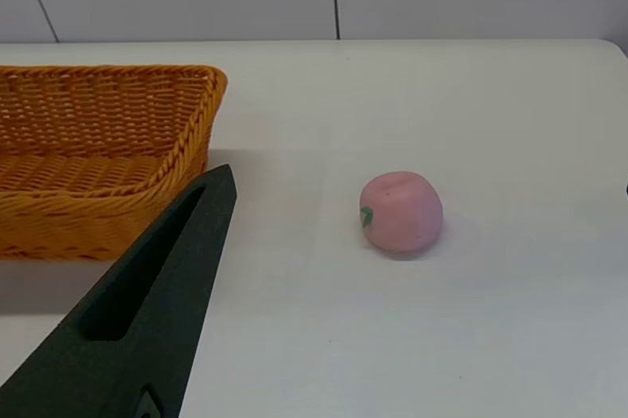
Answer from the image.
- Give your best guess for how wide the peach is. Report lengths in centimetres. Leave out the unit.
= 6.2
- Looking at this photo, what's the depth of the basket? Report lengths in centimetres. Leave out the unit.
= 49.6
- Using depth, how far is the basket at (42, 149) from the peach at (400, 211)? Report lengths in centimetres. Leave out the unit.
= 36.8
